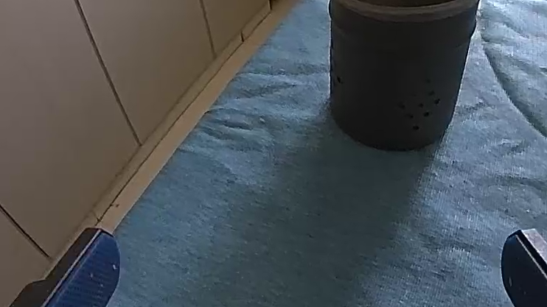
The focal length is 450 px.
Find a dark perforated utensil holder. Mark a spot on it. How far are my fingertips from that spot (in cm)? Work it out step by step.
Where the fingertips would meet: pixel (311, 218), depth ~ 13.1 cm
Dark perforated utensil holder: pixel (399, 45), depth ~ 20.0 cm
Forward = object depth - fingertip depth = 20.0 - 13.1 = 6.9 cm
Right of the fingertips ~ 3.9 cm
Down from the fingertips ~ -6.0 cm
Distance = sqrt(forward**2 + right**2 + down**2) = sqrt(6.9**2 + 3.9**2 + (-6.0)**2) = 9.9 cm
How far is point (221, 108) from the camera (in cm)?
27.9
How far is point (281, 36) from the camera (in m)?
0.330
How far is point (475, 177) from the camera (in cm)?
23.4
